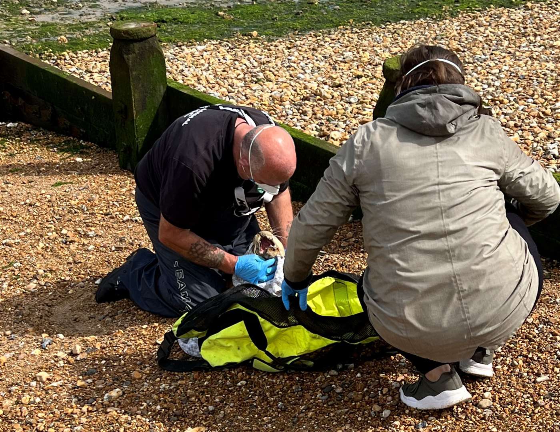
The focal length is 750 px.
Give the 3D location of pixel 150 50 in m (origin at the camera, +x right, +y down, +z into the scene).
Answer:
(-0.92, -1.18, 5.32)

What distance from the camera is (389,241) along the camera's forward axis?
2.68 meters

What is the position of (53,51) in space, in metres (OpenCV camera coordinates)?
(-2.34, -1.71, 7.78)

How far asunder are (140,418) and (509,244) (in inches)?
67.5

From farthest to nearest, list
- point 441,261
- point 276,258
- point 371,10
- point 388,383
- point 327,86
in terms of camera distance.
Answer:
point 371,10
point 327,86
point 276,258
point 388,383
point 441,261

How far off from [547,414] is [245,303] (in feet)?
4.46

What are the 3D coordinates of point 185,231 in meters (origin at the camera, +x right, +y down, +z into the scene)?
(-0.46, 0.07, 3.70)

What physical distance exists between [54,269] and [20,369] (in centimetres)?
103

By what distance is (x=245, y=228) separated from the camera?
4180mm

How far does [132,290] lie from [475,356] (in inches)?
75.2

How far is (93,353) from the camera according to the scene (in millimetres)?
3723

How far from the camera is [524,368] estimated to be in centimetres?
328

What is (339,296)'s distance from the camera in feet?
11.5

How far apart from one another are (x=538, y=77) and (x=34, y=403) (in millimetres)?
5041

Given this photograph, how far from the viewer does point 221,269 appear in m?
3.94

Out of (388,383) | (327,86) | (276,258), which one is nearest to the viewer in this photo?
(388,383)

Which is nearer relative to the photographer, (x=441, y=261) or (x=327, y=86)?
(x=441, y=261)

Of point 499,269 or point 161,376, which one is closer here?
point 499,269

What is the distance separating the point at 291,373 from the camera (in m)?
3.45

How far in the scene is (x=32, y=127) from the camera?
6812 millimetres

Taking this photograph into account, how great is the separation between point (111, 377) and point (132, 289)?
669 mm

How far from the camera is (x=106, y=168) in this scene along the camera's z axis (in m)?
5.84

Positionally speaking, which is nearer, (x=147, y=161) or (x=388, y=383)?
(x=388, y=383)
